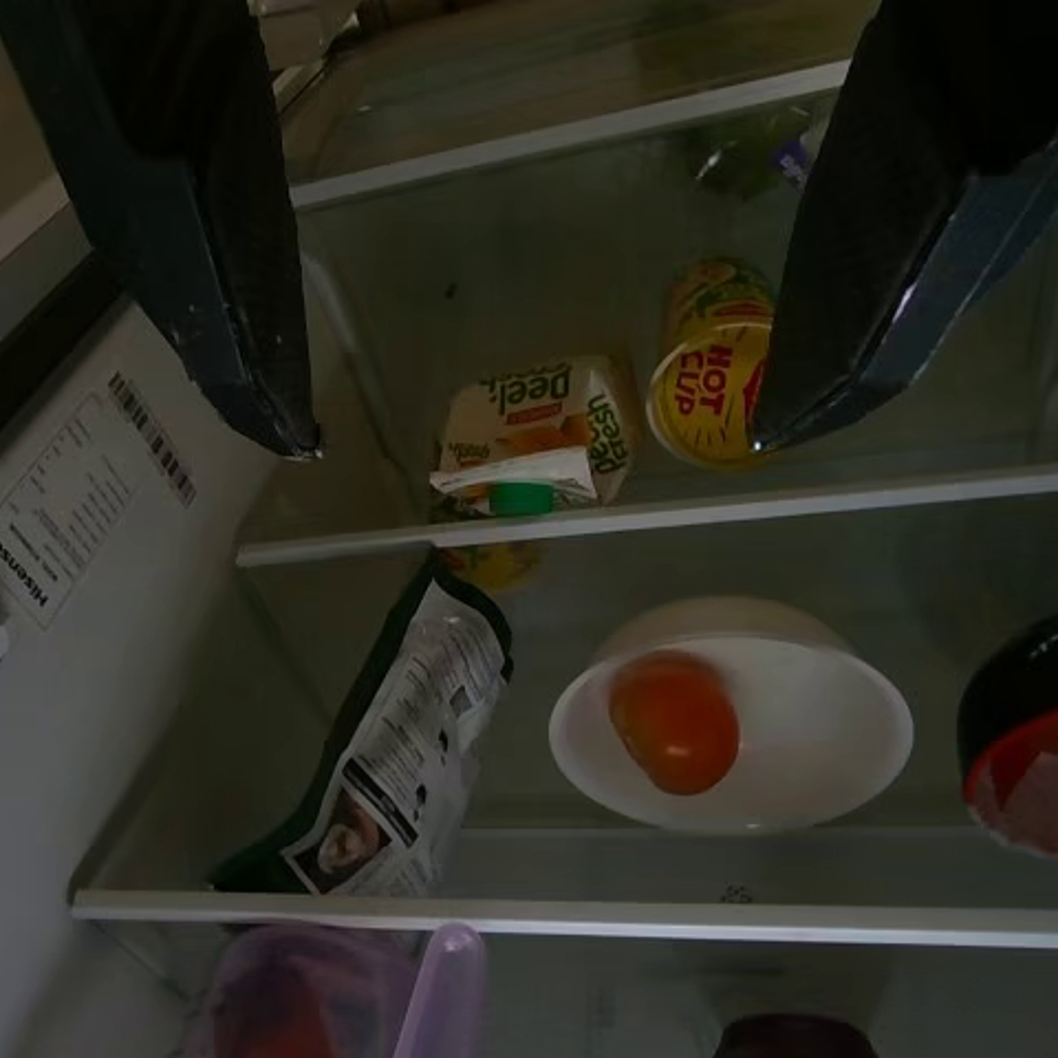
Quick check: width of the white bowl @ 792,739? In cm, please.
16.3 cm
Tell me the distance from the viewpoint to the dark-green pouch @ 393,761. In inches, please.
14.5 in
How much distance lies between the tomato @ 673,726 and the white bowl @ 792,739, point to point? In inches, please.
2.7 in
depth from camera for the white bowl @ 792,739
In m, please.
0.438 m
